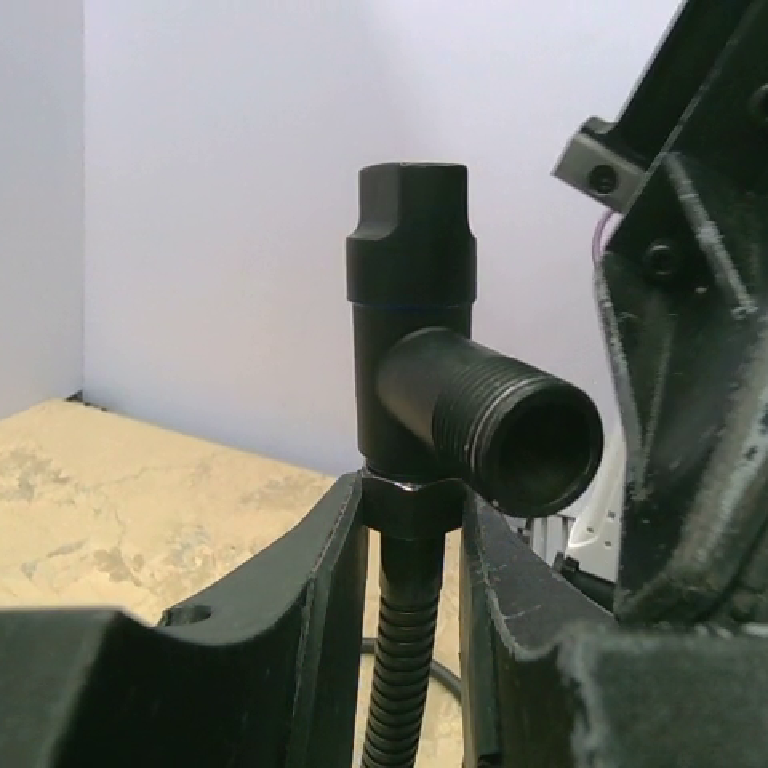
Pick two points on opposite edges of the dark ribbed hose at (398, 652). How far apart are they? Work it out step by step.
True span ~ 1.3 cm
Opposite edges: (376, 650), (430, 655)
Span in the image = sqrt((430 - 376)**2 + (655 - 650)**2) = 54 px
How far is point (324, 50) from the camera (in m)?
0.772
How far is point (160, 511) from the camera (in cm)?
73.5
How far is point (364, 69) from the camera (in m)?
0.771
